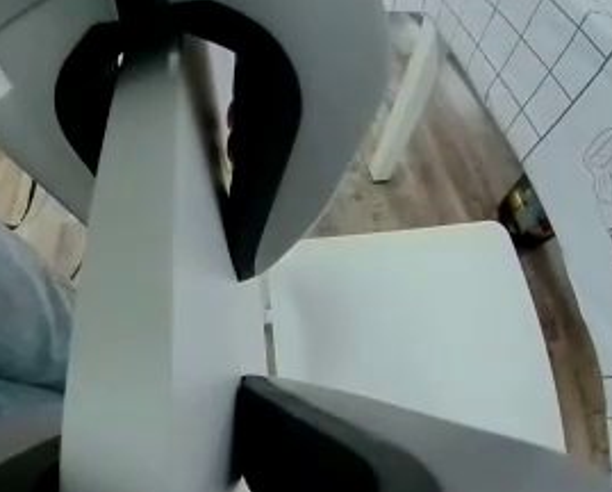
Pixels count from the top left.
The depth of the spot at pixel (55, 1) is 5.3cm.
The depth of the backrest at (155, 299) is 4.5cm.
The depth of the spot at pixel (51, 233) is 89.8cm.
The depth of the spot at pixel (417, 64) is 69.5cm.
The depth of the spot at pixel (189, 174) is 6.3cm.
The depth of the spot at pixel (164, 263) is 4.7cm.
